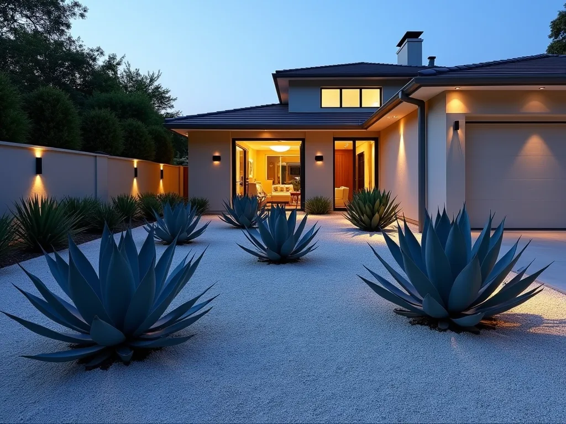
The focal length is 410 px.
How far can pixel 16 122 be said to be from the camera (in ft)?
27.2

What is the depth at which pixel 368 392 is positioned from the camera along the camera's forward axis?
2086 mm

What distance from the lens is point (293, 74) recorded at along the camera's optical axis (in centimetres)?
1430

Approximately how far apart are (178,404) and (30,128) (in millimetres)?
10022

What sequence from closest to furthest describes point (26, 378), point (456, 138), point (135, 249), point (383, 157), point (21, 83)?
1. point (26, 378)
2. point (135, 249)
3. point (456, 138)
4. point (383, 157)
5. point (21, 83)

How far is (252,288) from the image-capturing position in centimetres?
418

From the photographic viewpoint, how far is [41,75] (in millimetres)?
21547

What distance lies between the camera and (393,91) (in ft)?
47.9

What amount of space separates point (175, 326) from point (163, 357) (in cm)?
20

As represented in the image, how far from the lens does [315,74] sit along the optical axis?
14.2 meters

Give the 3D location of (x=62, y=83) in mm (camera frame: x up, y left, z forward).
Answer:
(6891, 11841, 21969)

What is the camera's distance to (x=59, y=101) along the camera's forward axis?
10281 mm

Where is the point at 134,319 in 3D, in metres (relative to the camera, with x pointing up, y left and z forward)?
(-0.62, 0.86, 2.37)

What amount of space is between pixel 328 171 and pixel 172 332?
11.6 meters

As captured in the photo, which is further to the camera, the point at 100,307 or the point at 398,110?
the point at 398,110

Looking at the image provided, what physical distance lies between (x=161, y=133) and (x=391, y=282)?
15.4m

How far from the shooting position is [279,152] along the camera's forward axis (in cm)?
2094

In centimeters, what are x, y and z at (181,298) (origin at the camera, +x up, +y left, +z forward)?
(-79, 93, 374)

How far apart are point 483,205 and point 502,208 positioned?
14.9 inches

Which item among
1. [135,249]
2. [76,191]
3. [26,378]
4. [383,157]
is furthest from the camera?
[383,157]

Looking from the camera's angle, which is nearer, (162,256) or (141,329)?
(141,329)

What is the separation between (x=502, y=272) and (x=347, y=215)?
9.21m

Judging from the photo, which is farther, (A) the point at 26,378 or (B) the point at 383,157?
(B) the point at 383,157
